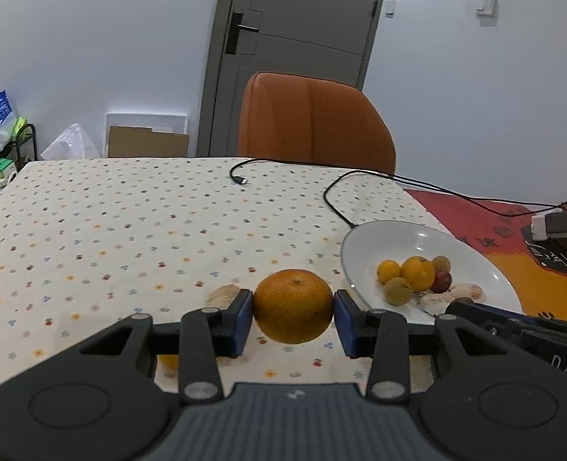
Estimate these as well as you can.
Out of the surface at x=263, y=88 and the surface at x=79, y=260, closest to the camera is the surface at x=79, y=260.
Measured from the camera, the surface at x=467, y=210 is 57.5 cm away.
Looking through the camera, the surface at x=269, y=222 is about 39.8 cm away.
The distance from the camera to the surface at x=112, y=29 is 122.7 cm.
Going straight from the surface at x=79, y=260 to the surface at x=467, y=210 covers 65.6 cm.
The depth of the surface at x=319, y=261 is 34.3 cm.
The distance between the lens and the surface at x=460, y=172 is 104.6 cm.
